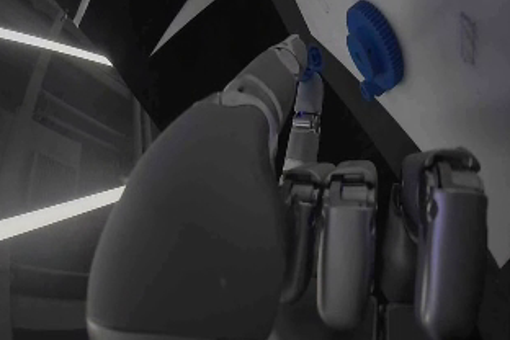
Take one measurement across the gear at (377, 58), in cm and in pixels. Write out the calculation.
Actual size ≈ 6.0 cm
Edges: (359, 2), (388, 91)
Apparent size = sqrt((388 - 359)^2 + (91 - 2)^2) = 94 px
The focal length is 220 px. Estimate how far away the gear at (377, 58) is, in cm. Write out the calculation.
Depth = focal length * actual size / apparent size = 220 * 6.0 / 94 = 14.0 cm
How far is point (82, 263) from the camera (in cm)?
143.4
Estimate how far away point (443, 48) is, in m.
0.084
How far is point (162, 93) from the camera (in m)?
1.418
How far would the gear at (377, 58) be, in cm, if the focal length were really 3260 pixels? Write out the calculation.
Depth = focal length * actual size / apparent size = 3260 * 6.0 / 94 = 208.1 cm
